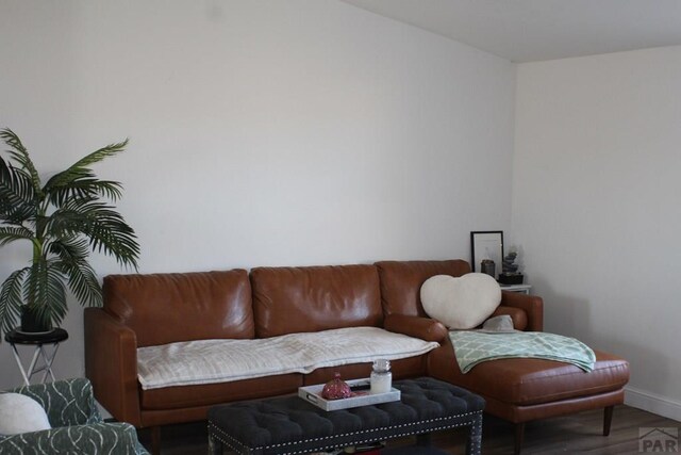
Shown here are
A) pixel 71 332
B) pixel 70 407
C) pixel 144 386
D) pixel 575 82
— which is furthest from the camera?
pixel 575 82

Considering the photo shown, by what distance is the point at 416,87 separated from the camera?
5582 mm

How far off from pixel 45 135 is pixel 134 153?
1.63 feet

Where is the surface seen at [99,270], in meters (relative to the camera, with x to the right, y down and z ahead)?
(-1.36, 0.24, 4.46)

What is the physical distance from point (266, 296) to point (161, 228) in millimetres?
741

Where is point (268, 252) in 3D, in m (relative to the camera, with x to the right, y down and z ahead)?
(-0.46, 0.16, 5.03)

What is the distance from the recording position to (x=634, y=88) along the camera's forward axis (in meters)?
5.09

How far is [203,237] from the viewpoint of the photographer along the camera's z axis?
4.78 metres

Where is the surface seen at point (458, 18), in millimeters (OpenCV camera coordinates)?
(763, -1354, 5125)

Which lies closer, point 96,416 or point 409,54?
point 96,416

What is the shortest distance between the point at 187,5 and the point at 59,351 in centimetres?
211

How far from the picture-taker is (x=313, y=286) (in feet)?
16.2

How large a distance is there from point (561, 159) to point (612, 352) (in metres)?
1.38

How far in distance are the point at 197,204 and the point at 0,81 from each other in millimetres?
1266

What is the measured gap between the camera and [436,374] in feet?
14.8

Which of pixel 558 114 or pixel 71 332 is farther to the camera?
pixel 558 114

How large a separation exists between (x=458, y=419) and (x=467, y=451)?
0.24 m

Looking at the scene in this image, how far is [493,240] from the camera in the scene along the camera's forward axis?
600 centimetres

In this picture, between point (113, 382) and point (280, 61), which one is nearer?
point (113, 382)

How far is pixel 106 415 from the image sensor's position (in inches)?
177

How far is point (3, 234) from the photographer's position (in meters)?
3.76

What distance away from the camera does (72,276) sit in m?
3.85

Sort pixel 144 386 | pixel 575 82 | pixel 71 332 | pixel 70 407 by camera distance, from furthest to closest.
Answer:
pixel 575 82, pixel 71 332, pixel 144 386, pixel 70 407
